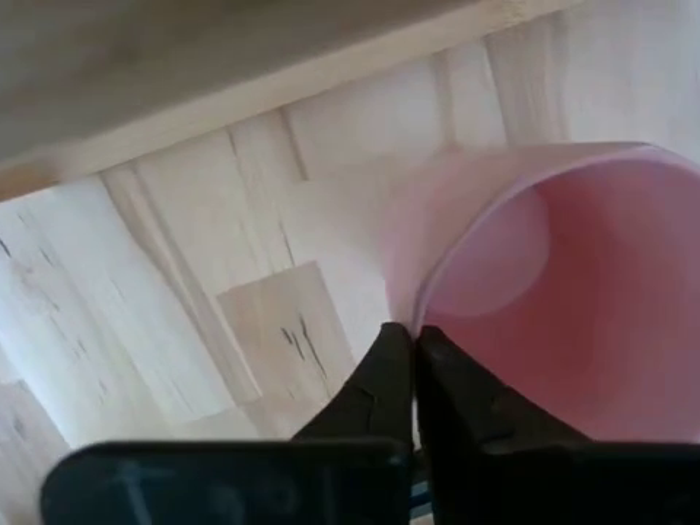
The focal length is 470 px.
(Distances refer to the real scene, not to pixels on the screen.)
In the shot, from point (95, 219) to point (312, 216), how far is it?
0.08 m

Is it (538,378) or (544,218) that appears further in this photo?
(544,218)

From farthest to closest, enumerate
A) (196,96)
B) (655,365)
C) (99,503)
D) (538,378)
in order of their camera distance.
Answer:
(196,96), (538,378), (655,365), (99,503)

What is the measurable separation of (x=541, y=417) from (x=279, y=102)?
148mm

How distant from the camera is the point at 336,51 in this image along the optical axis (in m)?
0.17

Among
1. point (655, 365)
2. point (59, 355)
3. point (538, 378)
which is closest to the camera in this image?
point (655, 365)

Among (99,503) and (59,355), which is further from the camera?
(59,355)

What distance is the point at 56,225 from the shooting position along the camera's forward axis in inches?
7.20

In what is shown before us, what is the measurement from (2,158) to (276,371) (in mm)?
130

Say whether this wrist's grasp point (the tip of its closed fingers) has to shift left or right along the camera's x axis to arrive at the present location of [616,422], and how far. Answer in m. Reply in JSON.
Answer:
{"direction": "right", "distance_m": 0.058}

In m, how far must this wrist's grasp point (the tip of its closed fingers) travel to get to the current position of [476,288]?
0.08

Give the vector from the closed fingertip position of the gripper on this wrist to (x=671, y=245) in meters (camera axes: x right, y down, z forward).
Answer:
(0.072, -0.024, 0.017)

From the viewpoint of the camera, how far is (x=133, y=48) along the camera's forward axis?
0.17 meters

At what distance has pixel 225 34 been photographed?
16.7cm

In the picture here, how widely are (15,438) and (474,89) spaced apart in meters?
0.24

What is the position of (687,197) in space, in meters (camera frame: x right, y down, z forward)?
(0.082, -0.016, 0.110)

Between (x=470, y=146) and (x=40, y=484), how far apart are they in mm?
239

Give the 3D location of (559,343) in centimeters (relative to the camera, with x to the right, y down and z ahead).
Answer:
(7.2, 2.8, 15.8)

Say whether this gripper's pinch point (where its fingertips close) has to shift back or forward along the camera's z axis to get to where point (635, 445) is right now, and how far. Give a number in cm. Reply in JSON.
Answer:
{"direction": "back", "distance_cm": 7.1}

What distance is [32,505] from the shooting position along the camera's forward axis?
0.721ft

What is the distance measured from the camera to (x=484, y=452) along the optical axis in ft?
0.19

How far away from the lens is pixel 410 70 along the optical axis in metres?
0.18

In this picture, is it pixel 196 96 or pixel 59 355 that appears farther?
pixel 59 355

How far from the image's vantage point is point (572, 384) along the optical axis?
0.474 feet

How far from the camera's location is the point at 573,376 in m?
0.15

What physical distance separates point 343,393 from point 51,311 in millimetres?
168

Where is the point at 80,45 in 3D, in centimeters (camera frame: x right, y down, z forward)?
(-9.2, -7.4, 16.6)
